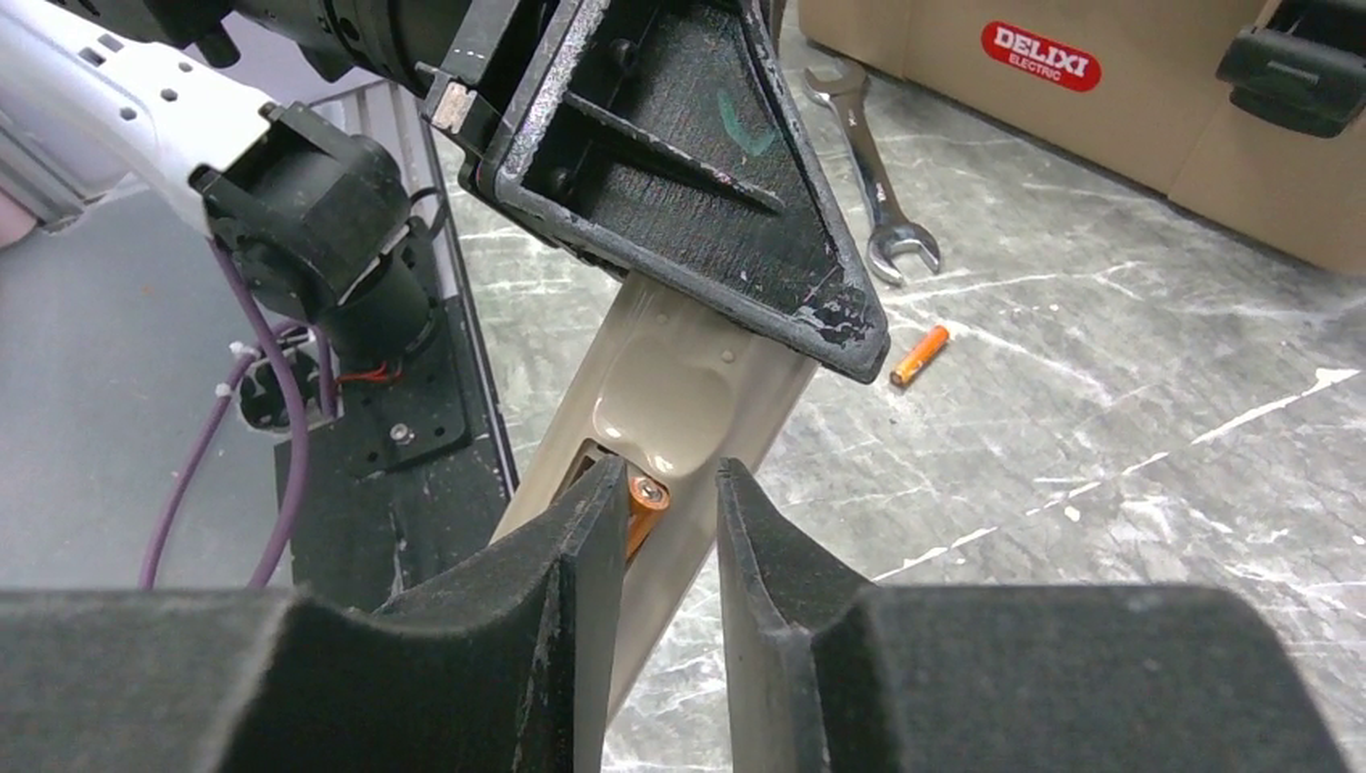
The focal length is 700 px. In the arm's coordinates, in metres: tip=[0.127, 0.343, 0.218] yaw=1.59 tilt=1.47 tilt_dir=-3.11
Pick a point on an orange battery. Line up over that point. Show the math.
Orange battery: at (936, 337)
Where the gripper would land: (673, 485)
Error right in the image ~ 0.117 m
Error up in the image ~ 0.176 m
Image right, in the arm's axes = (cos(yaw), sin(yaw)) = (cos(1.59), sin(1.59)) = (-0.019, 1.000)
Image up, in the arm's axes = (-sin(yaw), cos(yaw)) = (-1.000, -0.019)
Move = error right * image right + error up * image up = 0.117 * (-0.019, 1.000) + 0.176 * (-1.000, -0.019) = (-0.178, 0.114) m
Target = tip + move = (0.127, 0.343) + (-0.178, 0.114) = (-0.051, 0.457) m
Length of the move = sqrt((-0.178)**2 + 0.114**2) = 0.211 m
Lined up to begin with (within 0.02 m)? 0.211 >= 0.02, so no
